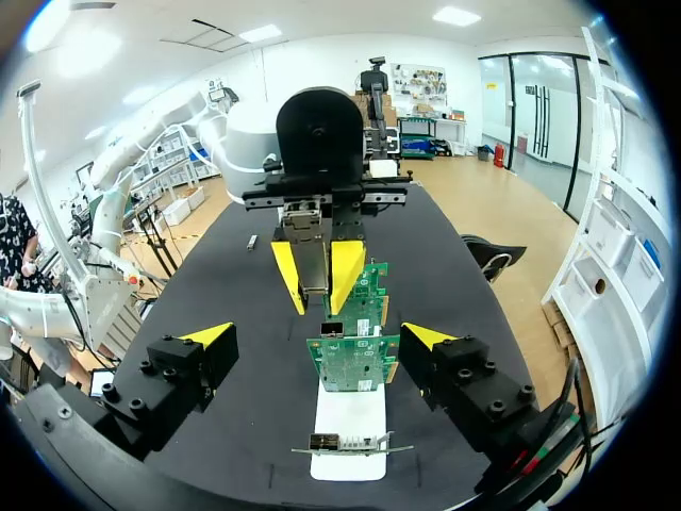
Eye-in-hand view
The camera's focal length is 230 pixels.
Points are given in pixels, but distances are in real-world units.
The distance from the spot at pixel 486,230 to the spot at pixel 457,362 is 2.11 m.
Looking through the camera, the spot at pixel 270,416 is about 0.21 m away.
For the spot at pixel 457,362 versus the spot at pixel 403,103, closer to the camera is the spot at pixel 457,362.
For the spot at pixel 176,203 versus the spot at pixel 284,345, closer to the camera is the spot at pixel 284,345.
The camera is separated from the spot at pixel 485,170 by 2.85 m.
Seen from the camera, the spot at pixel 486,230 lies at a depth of 1.64 m.
